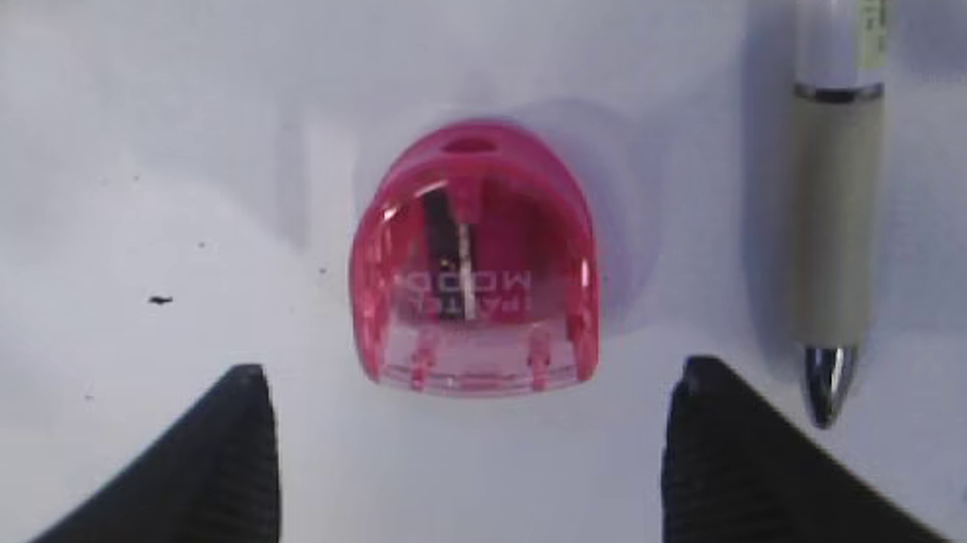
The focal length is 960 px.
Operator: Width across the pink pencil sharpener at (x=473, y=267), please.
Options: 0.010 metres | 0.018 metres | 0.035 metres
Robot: 0.035 metres
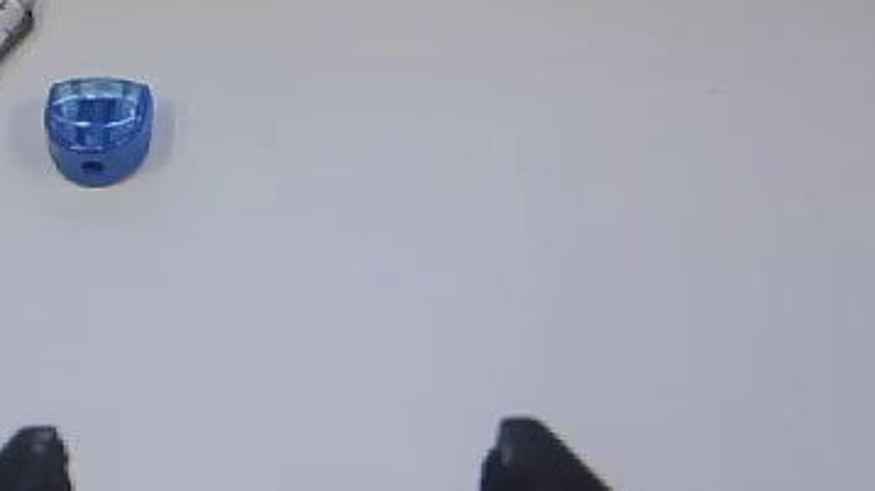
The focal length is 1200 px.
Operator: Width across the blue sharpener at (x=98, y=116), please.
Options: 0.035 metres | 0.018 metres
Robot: 0.035 metres
